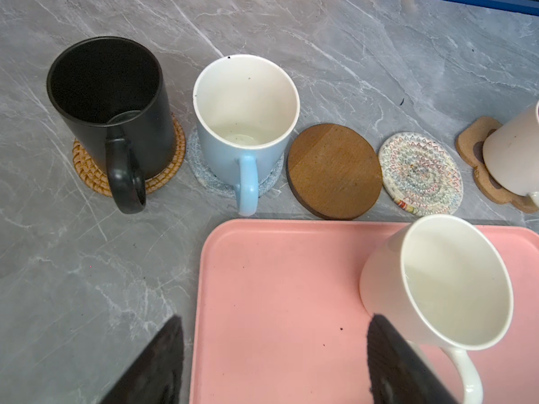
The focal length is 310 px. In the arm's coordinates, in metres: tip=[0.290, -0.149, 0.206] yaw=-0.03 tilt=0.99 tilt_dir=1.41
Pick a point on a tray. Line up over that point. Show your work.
Tray: pixel (280, 379)
Spot straight below the gripper: (230, 340)
Offset right in the picture: about 0.042 m
Offset up in the picture: about -0.027 m
Picture right, in the arm's axes = (cos(yaw), sin(yaw)) = (cos(-0.03), sin(-0.03)) = (1.000, -0.030)
Picture up, in the arm's axes = (-sin(yaw), cos(yaw)) = (0.030, 1.000)
Move = offset right * picture right + offset up * picture up = 0.042 * (1.000, -0.030) + (-0.027) * (0.030, 1.000) = (0.041, -0.028) m
Goal = tip + move = (0.290, -0.149) + (0.041, -0.028) = (0.331, -0.177) m
Distance to move = sqrt(0.041^2 + (-0.028)^2) = 0.050 m
Lined up before the move (within 0.02 m)? 0.050 >= 0.02, so no
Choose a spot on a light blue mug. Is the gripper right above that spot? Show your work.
Light blue mug: pixel (247, 100)
Spot straight below the gripper: (230, 340)
Offset right in the picture: about -0.001 m
Offset up in the picture: about 0.187 m
Picture right, in the arm's axes = (cos(yaw), sin(yaw)) = (cos(-0.03), sin(-0.03)) = (1.000, -0.030)
Picture up, in the arm's axes = (-sin(yaw), cos(yaw)) = (0.030, 1.000)
Move = offset right * picture right + offset up * picture up = -0.001 * (1.000, -0.030) + 0.187 * (0.030, 1.000) = (0.005, 0.187) m
Goal = tip + move = (0.290, -0.149) + (0.005, 0.187) = (0.295, 0.038) m
Distance to move = sqrt(0.005^2 + 0.187^2) = 0.187 m
Lined up (within 0.02 m)? 0.187 >= 0.02, so no
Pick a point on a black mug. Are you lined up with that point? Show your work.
Black mug: pixel (105, 81)
Spot straight below the gripper: (230, 340)
Offset right in the picture: about -0.129 m
Offset up in the picture: about 0.191 m
Picture right, in the arm's axes = (cos(yaw), sin(yaw)) = (cos(-0.03), sin(-0.03)) = (1.000, -0.030)
Picture up, in the arm's axes = (-sin(yaw), cos(yaw)) = (0.030, 1.000)
Move = offset right * picture right + offset up * picture up = -0.129 * (1.000, -0.030) + 0.191 * (0.030, 1.000) = (-0.123, 0.195) m
Goal = tip + move = (0.290, -0.149) + (-0.123, 0.195) = (0.167, 0.046) m
Distance to move = sqrt((-0.123)^2 + 0.195^2) = 0.231 m
Lined up (within 0.02 m)? 0.231 >= 0.02, so no
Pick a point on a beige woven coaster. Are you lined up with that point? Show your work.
Beige woven coaster: pixel (90, 173)
Spot straight below the gripper: (230, 340)
Offset right in the picture: about -0.144 m
Offset up in the picture: about 0.134 m
Picture right, in the arm's axes = (cos(yaw), sin(yaw)) = (cos(-0.03), sin(-0.03)) = (1.000, -0.030)
Picture up, in the arm's axes = (-sin(yaw), cos(yaw)) = (0.030, 1.000)
Move = offset right * picture right + offset up * picture up = -0.144 * (1.000, -0.030) + 0.134 * (0.030, 1.000) = (-0.140, 0.138) m
Goal = tip + move = (0.290, -0.149) + (-0.140, 0.138) = (0.150, -0.011) m
Distance to move = sqrt((-0.140)^2 + 0.138^2) = 0.197 m
Lined up (within 0.02 m)? 0.197 >= 0.02, so no
